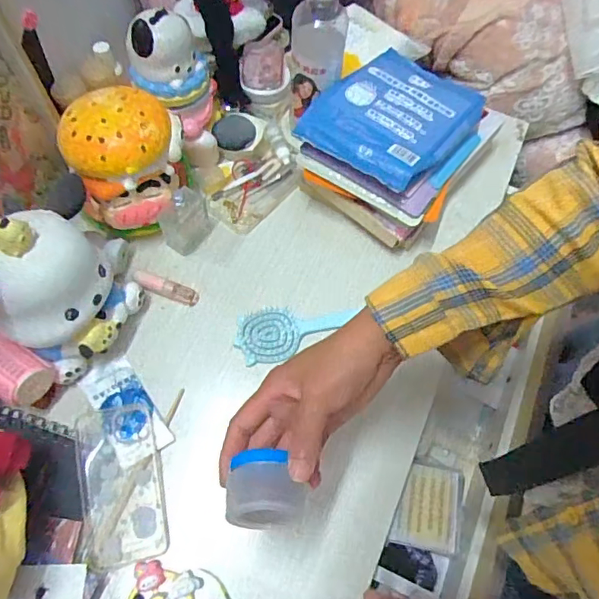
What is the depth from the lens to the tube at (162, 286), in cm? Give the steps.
Edges: (133, 275), (198, 300)
Real size across the view ≈ 8.3 cm
Size in pixels = √((198 − 133)² + (300 − 275)²) = 70 px
Focal length ≈ 510 px
Distance = focal length × real size / size in pixels = 510 × 8.3 / 70 = 60.5 cm
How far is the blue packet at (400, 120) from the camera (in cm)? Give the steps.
Edges: (330, 85), (453, 153)
Real size across the view ≈ 16.9 cm
Size in pixels = √((453 − 330)² + (153 − 85)²) = 141 px
Distance = focal length × real size / size in pixels = 510 × 16.9 / 141 = 61.1 cm
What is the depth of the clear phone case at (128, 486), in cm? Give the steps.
Edges: (112, 408), (127, 564)
Real size across the view ≈ 15.9 cm
Size in pixels = √((127 − 112)² + (564 − 408)²) = 157 px
Distance = focal length × real size / size in pixels = 510 × 15.9 / 157 = 51.6 cm
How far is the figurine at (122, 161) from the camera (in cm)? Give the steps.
Edges: (123, 85), (123, 237)
Real size across the view ≈ 17.3 cm
Size in pixels = 237 − 85 = 152 px
Distance = focal length × real size / size in pixels = 510 × 17.3 / 152 = 58.0 cm
